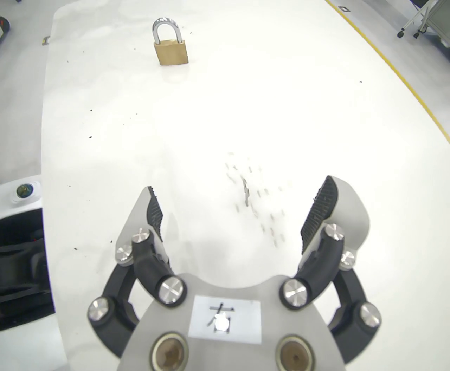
If you stretched a string from the small grey key @ (x=247, y=195) straight to the padlock @ (x=171, y=49), how long would it be? A rough figure will do.
=> around 24 cm
For a two-finger grasp, how wide is the padlock? A rough figure will do.
=> around 4 cm
depth of the small grey key
A rough figure will do.
=> around 19 cm
Camera-to-padlock range? A rough figure will do.
=> around 24 cm
